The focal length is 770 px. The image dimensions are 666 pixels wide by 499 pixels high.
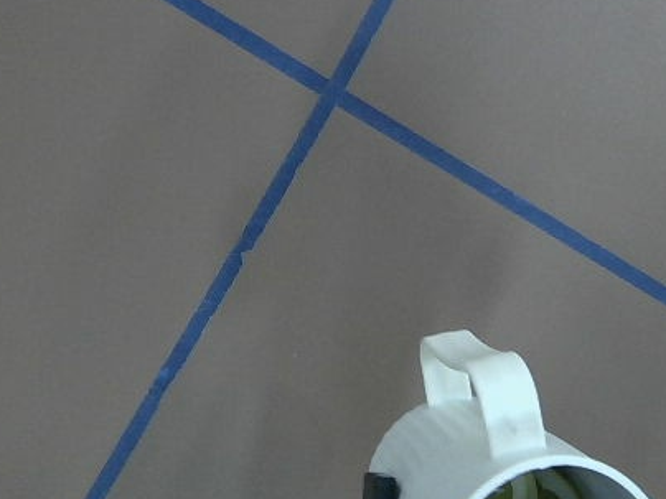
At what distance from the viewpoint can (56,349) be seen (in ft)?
1.431

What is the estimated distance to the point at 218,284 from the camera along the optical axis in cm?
43.7

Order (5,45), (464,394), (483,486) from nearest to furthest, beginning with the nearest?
(483,486), (464,394), (5,45)

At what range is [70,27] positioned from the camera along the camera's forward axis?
41.1cm

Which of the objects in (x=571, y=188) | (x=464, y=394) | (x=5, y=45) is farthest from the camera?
(x=571, y=188)

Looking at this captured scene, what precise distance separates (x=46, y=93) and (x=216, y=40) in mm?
94

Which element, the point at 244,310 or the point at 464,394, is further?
the point at 244,310

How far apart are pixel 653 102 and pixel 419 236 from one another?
15.8 cm

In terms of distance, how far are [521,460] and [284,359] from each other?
8.70 inches

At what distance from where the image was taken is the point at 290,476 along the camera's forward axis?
0.458m

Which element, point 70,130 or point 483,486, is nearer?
point 483,486

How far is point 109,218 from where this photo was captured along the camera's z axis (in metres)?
0.427

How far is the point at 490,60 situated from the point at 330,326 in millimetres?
178

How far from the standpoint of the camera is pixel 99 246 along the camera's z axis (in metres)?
0.429

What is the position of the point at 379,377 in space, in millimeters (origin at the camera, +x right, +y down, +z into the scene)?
(28, 76, 453)

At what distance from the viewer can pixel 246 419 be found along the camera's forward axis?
0.451 metres

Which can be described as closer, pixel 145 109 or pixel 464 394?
pixel 464 394

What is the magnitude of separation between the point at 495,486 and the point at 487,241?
8.73 inches

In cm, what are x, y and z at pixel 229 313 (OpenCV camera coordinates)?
(-5.9, 3.7, 44.1)

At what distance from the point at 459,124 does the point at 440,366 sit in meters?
0.179

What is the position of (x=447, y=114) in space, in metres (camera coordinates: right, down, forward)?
(0.065, -0.077, 0.433)

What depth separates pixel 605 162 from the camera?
443 mm

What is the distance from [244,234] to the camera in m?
0.434
